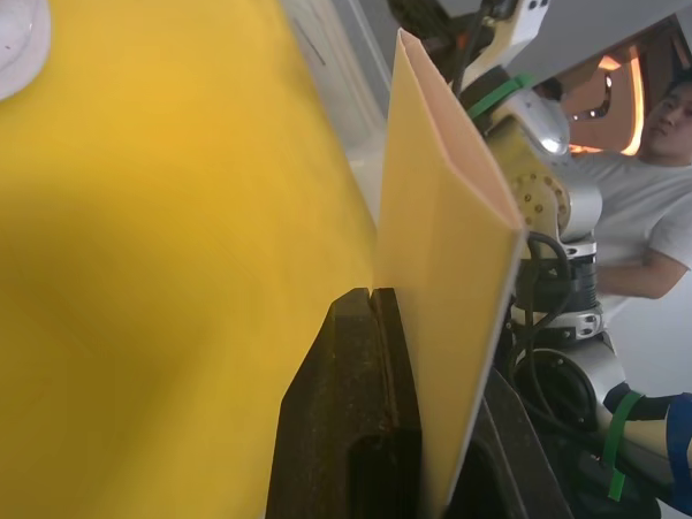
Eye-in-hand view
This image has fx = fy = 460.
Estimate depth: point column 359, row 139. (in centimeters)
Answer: That's 44.0 cm.
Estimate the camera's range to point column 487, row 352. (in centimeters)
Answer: Around 4.8 cm.
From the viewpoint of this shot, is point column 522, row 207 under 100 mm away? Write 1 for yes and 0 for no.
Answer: 0
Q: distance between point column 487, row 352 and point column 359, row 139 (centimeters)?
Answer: Looks like 41.2 cm.
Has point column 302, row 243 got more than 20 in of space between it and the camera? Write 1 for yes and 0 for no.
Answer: 0
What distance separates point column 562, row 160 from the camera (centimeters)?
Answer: 29.3 cm from the camera.
